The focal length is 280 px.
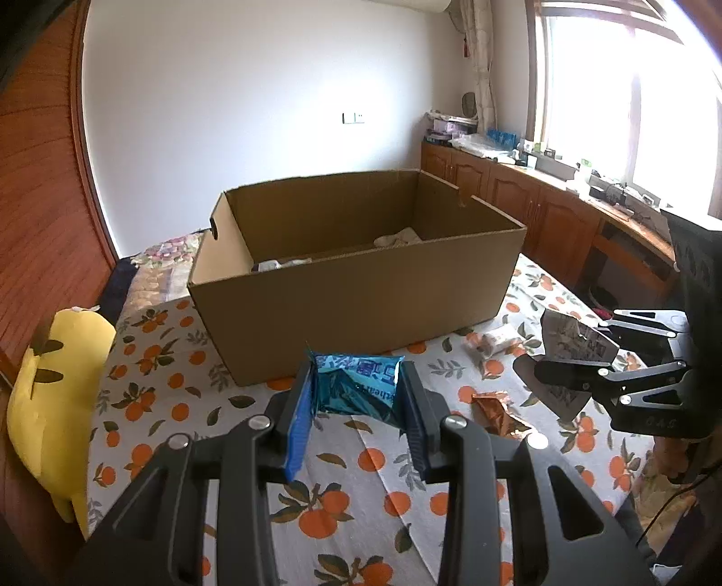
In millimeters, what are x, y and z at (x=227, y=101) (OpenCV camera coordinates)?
(-848, -1268, 1308)

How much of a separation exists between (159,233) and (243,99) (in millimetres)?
1116

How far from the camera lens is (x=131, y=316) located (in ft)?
1.020

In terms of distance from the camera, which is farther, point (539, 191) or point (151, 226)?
point (151, 226)

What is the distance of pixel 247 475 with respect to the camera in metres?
0.055

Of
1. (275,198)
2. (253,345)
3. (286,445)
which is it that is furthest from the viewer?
(275,198)

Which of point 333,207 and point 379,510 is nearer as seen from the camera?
point 379,510

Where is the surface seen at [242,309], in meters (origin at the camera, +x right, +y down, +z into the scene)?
(-0.081, 0.008, 0.183)

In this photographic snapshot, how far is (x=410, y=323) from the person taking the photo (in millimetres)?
258

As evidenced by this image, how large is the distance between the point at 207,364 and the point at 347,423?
6.32 inches

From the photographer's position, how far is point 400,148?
1.963 meters

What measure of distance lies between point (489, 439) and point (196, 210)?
82.56 inches

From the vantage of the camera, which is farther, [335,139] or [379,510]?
[335,139]

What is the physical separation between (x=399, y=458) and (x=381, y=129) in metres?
2.151

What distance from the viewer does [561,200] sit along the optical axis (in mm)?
1056

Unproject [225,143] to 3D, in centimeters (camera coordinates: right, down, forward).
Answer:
(-88.7, -102.6, 148.1)

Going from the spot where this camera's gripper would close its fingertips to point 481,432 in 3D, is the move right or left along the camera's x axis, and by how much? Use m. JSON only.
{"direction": "right", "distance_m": 0.037}

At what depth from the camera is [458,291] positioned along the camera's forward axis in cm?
25.4

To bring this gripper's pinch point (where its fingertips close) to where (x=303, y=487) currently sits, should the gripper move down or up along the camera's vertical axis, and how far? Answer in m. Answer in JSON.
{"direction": "down", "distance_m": 0.107}

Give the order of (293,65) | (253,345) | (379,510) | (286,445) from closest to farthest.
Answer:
(286,445) → (379,510) → (253,345) → (293,65)

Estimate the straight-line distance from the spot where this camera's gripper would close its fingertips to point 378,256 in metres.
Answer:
0.091

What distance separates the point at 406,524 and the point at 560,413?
132mm

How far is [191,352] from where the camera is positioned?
269mm

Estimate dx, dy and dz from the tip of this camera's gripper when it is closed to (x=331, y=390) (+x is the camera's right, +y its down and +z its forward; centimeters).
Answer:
(-1.1, 0.3, -2.2)

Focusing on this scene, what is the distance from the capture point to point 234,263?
0.972 feet

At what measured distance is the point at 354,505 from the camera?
160 mm

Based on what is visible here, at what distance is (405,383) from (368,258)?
0.109 meters
